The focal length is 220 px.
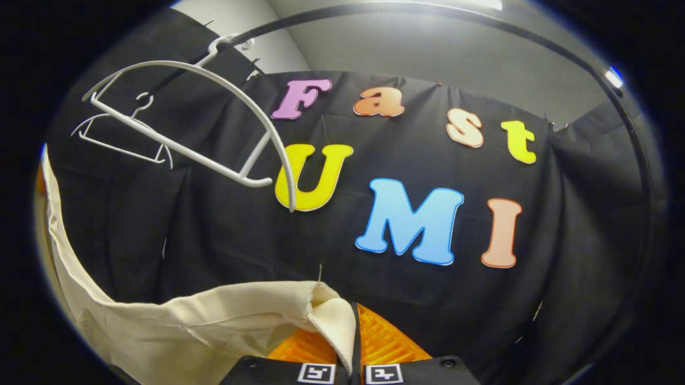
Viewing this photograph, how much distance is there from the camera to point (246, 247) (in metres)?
0.736

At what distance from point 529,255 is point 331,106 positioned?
1.113 metres

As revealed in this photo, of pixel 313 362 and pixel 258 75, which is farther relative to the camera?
pixel 258 75

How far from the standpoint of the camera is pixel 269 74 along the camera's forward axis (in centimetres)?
115.7

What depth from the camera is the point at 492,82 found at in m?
1.624

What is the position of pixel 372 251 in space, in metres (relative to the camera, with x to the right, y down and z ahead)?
(0.099, 0.220, 0.676)

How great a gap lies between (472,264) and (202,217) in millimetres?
1092

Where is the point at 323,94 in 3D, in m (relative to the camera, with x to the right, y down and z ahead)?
(-0.097, -0.572, 0.976)

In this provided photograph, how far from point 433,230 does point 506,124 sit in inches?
28.20

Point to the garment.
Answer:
(189, 333)

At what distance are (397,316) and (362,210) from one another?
1.464ft

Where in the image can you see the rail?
(454,15)

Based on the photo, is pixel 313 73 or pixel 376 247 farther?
pixel 313 73

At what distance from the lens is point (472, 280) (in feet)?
1.887

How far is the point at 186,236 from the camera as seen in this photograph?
0.721 metres

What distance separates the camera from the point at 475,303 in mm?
543

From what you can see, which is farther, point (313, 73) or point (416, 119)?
point (313, 73)

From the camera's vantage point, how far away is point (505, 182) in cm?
65.8

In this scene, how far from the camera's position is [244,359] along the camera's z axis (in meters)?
0.053
